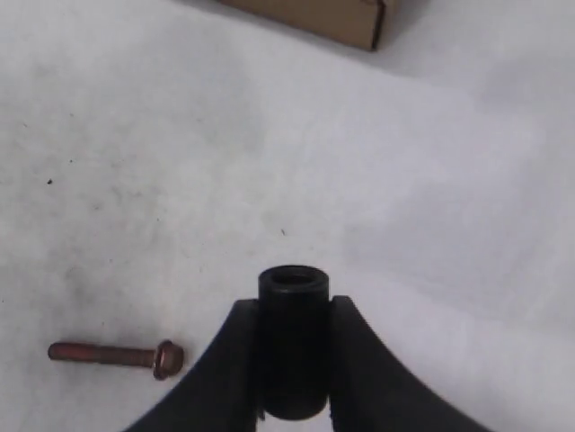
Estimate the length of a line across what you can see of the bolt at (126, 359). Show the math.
Real size ≈ 6.6 cm
Endpoints: (65, 361), (183, 359)
Apparent size = √((183 - 65)² + (361 - 359)²) = 118 px
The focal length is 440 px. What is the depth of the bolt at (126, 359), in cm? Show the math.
Depth = focal length × real size / apparent size = 440 × 6.6 / 118 = 24.6 cm
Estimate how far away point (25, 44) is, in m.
0.278
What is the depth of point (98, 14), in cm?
27.3
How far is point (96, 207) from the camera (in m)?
0.261
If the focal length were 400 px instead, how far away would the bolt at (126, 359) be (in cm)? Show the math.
Depth = focal length × real size / apparent size = 400 × 6.6 / 118 = 22.4 cm
